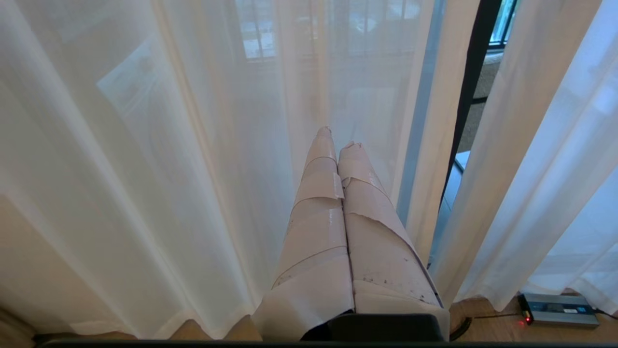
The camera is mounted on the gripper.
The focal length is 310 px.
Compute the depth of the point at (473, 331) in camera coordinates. Looks like 1.027 m.
